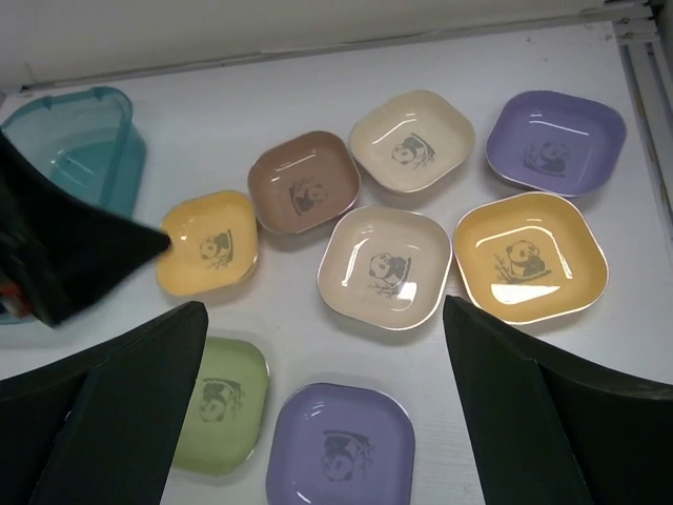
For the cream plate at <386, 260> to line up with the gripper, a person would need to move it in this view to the left.
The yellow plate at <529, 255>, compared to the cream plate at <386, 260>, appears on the right side in the image.
